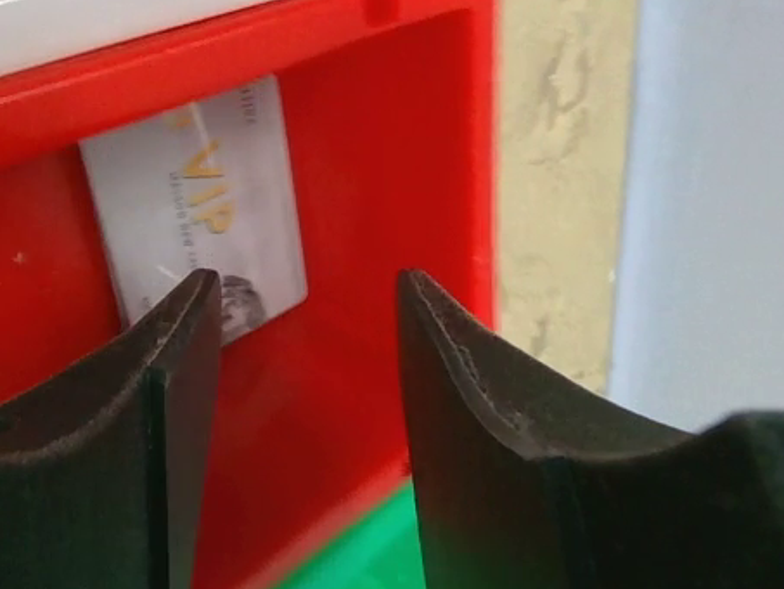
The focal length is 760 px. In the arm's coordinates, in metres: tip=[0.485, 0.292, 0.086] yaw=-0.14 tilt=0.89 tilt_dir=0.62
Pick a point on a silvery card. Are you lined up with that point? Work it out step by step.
Silvery card: at (191, 167)
Where the gripper would land if lowered straight down: (148, 204)
Error right in the picture ≈ 0.013 m
Error up in the picture ≈ 0.008 m
Picture right, in the arm's axes = (cos(yaw), sin(yaw)) = (cos(-0.14), sin(-0.14)) = (0.990, -0.140)
Picture up, in the arm's axes = (-sin(yaw), cos(yaw)) = (0.140, 0.990)
Move = error right × picture right + error up × picture up = 0.013 × (0.990, -0.140) + 0.008 × (0.140, 0.990) = (0.014, 0.006) m
Goal = tip + move = (0.485, 0.292) + (0.014, 0.006) = (0.499, 0.298) m
Length of the move = √(0.014² + 0.006²) = 0.015 m
Lined up (within 0.02 m)? 0.015 < 0.02, so yes
